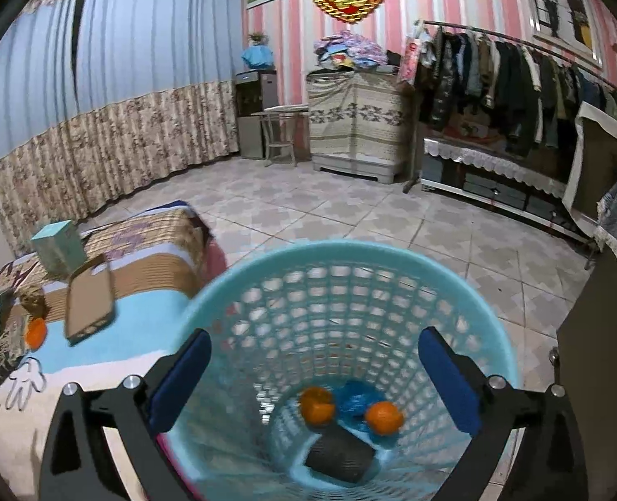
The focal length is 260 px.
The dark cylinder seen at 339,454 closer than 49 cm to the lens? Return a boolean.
True
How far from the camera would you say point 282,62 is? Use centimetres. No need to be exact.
222 cm.
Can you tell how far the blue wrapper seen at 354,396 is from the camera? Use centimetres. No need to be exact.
31 cm.
